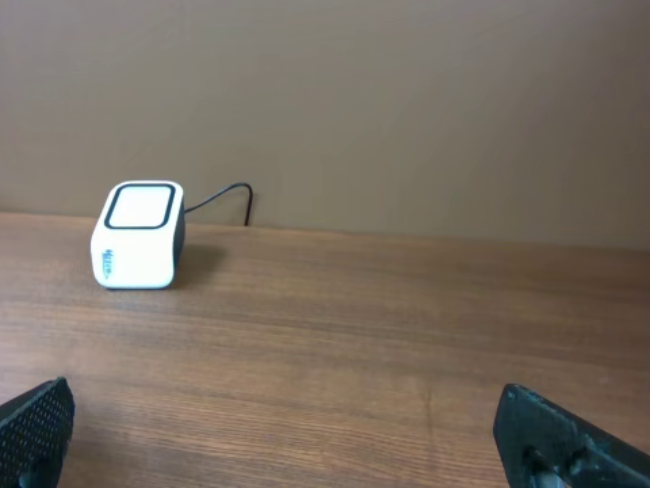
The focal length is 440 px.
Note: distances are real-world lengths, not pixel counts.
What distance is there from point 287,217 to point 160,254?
222mm

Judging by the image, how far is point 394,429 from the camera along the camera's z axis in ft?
1.065

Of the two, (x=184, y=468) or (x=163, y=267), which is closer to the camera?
(x=184, y=468)

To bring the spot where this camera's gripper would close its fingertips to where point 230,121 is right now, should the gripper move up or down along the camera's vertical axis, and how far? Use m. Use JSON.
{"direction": "up", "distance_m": 0.198}

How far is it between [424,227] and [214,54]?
0.362 m

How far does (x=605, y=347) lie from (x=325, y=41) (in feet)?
1.437

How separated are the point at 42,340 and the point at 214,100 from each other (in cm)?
35.2

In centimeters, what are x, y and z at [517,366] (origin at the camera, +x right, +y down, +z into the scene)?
(16.6, 10.6, 39.6)

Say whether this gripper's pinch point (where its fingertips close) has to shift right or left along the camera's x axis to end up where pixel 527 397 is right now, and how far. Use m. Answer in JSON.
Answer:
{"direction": "right", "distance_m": 0.048}

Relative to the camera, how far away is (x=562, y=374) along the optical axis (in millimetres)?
391

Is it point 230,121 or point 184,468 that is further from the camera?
point 230,121

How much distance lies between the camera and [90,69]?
553 mm

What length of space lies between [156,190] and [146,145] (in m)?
0.123

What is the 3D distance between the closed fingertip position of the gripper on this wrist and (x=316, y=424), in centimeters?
24.7

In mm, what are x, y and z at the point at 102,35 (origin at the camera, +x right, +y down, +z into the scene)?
(-285, -267, 534)

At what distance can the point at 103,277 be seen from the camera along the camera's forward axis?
0.457 meters

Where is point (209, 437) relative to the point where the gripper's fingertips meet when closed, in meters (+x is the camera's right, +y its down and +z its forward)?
(-0.073, 0.102, 0.208)

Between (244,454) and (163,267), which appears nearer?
(244,454)

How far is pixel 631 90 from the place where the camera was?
0.540 meters

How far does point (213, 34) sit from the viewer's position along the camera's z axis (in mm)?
530

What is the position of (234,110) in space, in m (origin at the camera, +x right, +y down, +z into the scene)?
(-0.120, -0.176, 0.570)

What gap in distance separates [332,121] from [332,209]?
12.3 cm

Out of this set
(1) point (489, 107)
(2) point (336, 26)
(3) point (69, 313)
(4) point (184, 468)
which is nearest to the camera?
(4) point (184, 468)

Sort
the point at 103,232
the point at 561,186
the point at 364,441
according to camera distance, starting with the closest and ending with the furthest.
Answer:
1. the point at 364,441
2. the point at 103,232
3. the point at 561,186

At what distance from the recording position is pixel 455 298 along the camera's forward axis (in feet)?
1.615

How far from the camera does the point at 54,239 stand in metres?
0.573

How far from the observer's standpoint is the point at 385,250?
0.591 metres
